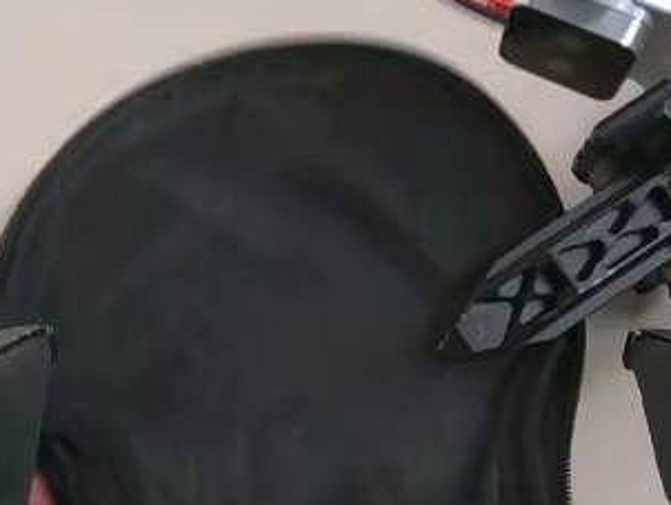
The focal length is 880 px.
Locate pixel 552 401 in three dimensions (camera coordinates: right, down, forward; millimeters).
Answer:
(63, 44, 261)

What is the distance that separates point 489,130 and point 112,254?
0.15 metres

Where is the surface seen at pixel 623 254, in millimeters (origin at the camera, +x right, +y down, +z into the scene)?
(80, 1, 249)

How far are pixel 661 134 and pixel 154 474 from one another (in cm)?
16.1

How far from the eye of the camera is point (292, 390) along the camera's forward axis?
25.1cm

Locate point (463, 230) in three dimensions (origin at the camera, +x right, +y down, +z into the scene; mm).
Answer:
(43, -7, 306)

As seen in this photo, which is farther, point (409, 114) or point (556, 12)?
point (409, 114)

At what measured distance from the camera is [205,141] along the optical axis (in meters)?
0.32

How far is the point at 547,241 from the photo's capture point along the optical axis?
250mm

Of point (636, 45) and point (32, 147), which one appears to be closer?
point (636, 45)

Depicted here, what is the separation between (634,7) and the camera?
0.25 metres

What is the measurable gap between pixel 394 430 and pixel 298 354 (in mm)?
36

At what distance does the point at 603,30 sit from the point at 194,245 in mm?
139

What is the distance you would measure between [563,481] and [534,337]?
1.66 inches

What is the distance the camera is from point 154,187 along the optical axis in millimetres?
301

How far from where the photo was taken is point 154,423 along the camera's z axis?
9.33 inches

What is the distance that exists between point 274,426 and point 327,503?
0.089ft

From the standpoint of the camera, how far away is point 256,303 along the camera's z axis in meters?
0.27

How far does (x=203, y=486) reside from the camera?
0.23 metres

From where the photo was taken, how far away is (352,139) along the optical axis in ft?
1.07

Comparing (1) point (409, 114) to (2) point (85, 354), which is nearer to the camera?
(2) point (85, 354)
